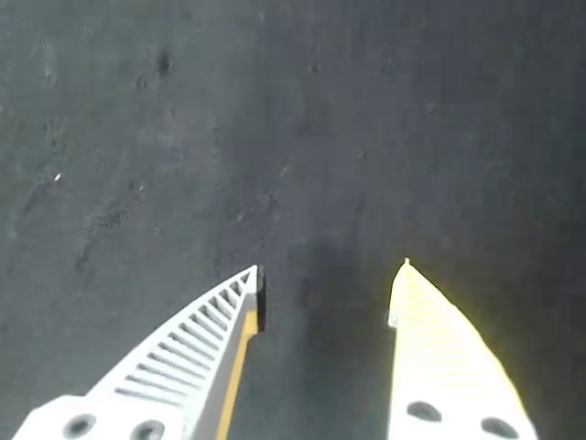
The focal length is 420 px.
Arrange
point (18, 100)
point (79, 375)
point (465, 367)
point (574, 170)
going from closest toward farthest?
point (465, 367) < point (574, 170) < point (79, 375) < point (18, 100)

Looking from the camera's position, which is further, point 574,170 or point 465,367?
point 574,170

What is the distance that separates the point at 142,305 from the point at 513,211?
132 mm

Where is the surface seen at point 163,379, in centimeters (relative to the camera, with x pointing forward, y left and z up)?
(8.4, 2.4, -3.3)

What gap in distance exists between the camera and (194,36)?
162mm

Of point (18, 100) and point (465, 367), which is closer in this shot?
point (465, 367)

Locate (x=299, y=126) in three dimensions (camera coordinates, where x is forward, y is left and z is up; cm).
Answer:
(14.9, -0.6, 3.1)

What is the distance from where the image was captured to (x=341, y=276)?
141 millimetres

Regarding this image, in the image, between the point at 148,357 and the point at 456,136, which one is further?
the point at 456,136

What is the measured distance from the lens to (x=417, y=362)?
8.6 cm

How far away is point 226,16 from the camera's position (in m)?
0.160

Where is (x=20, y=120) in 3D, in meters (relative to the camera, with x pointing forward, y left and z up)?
(0.176, 0.111, 0.040)

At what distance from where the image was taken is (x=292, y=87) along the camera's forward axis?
15.1 centimetres

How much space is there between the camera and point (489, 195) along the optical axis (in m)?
0.134

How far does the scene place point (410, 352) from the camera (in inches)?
3.52

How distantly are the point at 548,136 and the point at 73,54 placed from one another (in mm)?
181

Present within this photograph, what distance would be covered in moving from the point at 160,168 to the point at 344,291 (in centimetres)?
8.3

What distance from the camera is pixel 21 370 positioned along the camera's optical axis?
0.534 ft

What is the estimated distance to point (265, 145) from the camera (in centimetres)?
15.1

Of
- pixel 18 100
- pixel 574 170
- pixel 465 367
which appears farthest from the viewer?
pixel 18 100

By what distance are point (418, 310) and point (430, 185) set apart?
0.051m

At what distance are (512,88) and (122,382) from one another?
0.458ft

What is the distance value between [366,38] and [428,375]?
0.114 meters
